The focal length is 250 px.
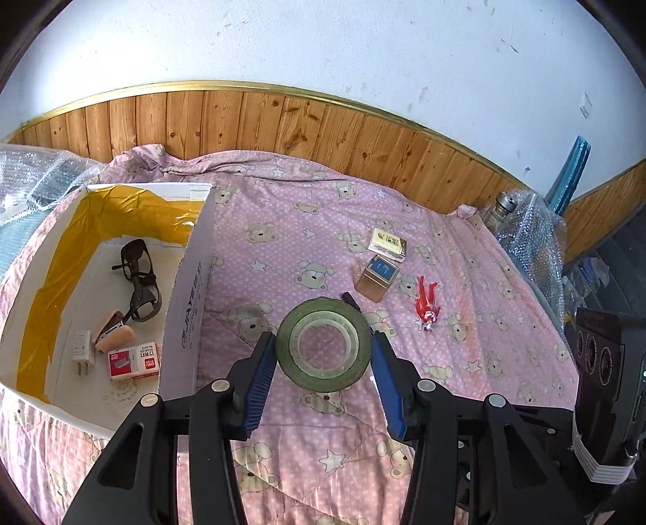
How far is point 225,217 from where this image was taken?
436 millimetres

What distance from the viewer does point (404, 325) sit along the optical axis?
37.4cm

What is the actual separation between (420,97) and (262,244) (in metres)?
0.50

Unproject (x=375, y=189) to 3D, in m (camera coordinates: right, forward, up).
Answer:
(0.129, 0.577, 0.207)

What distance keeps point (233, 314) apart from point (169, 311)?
0.505 ft

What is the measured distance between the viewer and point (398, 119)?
0.49m

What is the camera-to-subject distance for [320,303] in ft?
0.43

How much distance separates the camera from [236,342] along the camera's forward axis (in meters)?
0.29

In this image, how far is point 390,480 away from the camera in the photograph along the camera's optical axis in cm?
20.5

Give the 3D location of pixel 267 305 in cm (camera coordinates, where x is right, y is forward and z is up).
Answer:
(-7.7, 33.5, -4.3)

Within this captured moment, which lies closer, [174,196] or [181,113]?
[174,196]

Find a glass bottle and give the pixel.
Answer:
(501, 210)

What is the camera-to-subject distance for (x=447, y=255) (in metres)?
0.55

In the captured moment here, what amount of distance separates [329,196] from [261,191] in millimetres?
153

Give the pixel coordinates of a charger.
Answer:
(81,349)

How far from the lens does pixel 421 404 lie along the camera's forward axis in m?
0.07

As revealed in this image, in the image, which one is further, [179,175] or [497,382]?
[179,175]

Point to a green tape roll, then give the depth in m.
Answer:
[323,380], 0.117 m

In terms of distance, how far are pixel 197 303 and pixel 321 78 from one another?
0.50 meters

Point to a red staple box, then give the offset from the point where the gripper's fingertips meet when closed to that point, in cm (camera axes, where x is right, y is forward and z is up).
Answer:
(133,360), offset (-21.7, 8.0, -6.5)

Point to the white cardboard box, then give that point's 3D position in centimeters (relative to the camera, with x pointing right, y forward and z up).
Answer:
[190,307], at (-13.5, 22.5, -3.4)
